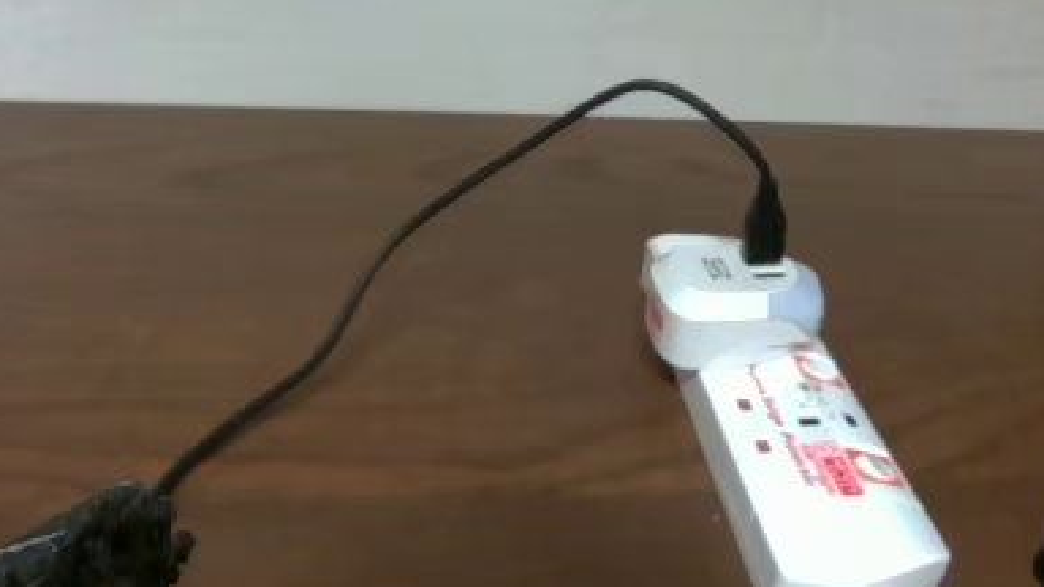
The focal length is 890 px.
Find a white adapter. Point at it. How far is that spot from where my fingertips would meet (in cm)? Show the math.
Where the fingertips would meet: at (582, 558), depth ≈ 9.5 cm
White adapter: at (844, 547), depth ≈ 28.4 cm
Ahead = object depth - fingertip depth = 28.4 - 9.5 = 18.9 cm
Right of the fingertips ≈ 8.4 cm
Down from the fingertips ≈ 6.6 cm
Total distance = √(ahead² + right² + down²) = √(18.9² + 8.4² + 6.6²) = 21.7 cm
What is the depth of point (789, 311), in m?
0.351
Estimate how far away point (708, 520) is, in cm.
32.3
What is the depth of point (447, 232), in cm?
48.7
